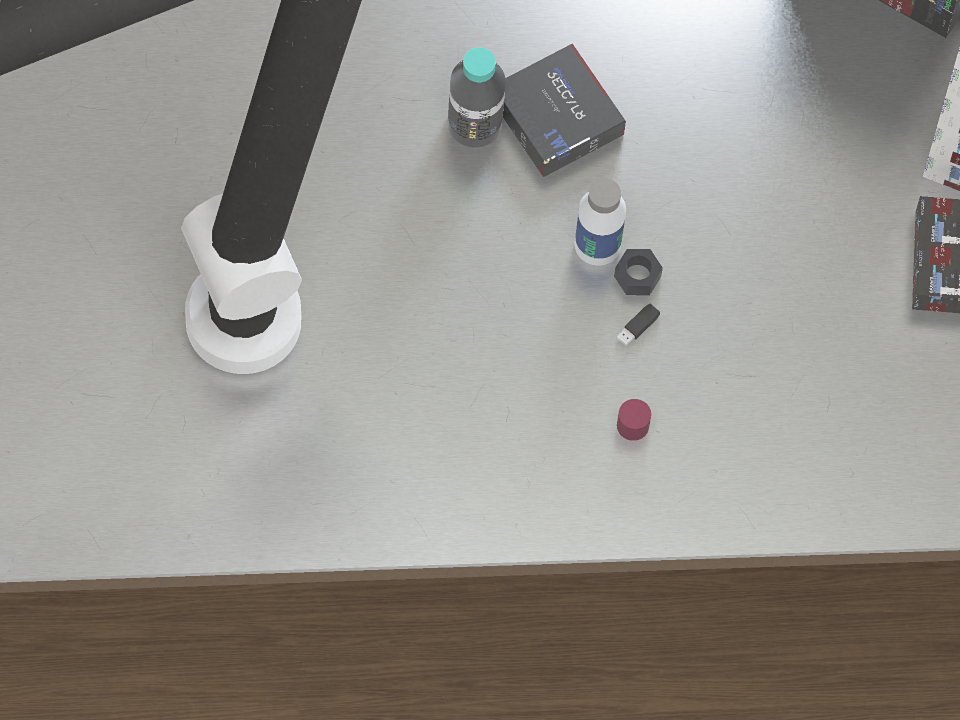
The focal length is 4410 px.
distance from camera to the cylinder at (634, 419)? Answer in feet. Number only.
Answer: 13.3
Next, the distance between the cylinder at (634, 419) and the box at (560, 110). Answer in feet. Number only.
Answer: 1.1
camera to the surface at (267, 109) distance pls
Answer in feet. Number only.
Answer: 12.1
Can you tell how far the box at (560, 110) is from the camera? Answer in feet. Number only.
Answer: 13.7
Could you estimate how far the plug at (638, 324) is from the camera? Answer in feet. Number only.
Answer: 13.5
